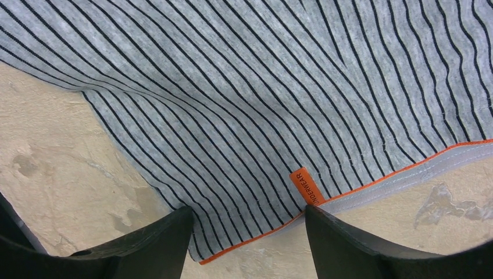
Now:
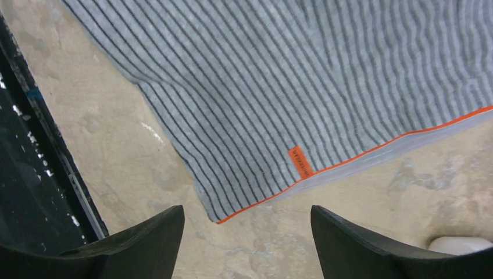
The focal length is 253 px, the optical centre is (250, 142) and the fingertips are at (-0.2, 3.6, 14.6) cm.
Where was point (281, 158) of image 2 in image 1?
[281, 184]
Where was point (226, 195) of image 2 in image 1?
[212, 226]
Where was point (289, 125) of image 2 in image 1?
[290, 142]
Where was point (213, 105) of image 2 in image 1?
[185, 117]
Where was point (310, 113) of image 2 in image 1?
[320, 125]
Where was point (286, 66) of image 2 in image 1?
[280, 69]
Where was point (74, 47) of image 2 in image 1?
out of view
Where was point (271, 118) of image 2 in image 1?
[265, 133]
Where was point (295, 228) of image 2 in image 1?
[295, 272]
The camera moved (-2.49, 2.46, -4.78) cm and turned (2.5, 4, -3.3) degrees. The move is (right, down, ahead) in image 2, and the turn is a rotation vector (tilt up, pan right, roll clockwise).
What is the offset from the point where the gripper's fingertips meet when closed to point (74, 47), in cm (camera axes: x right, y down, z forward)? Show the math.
Same point in image 1: out of view, so can't triangulate
Depth ≈ 15.5 cm
Right of the camera ≈ -11.0 cm
Down from the camera ≈ -5.9 cm
Offset = (right, down, depth) - fingertips = (-11.0, -5.9, 15.5) - (-0.2, 3.6, 14.6) = (-10.8, -9.5, 0.9) cm
Is that point where the fingertips would close? no
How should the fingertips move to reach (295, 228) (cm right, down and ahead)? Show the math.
Same point in image 1: (295, 272)
Lens distortion: small
Without the rotation = (295, 272) rotated by (-2.5, -4, 3.3) degrees = (270, 287)
Parallax in y = 287 - 228 = 59 px
Pixels from centre = 287 - 142 = 145 px
Depth = (focal length · move down - pixels from centre · move ahead) / parallax = (253 · 2.46 - 145 · (-4.78)) / 59 = (622.38 - (-693.1)) / 59 = 1315.48 / 59 = 22.3 cm
Right of the camera = (x - centre x) · depth / focal length = (295 - 250) · 22.3 / 253 = 4.0 cm
Down from the camera = (y - centre y) · depth / focal length = (228 - 142) · 22.3 / 253 = 7.6 cm
Offset = (right, down, depth) - fingertips = (4.0, 7.6, 22.3) - (-0.2, 3.6, 14.6) = (4.2, 4.0, 7.7) cm
Is that point where the fingertips would close? no
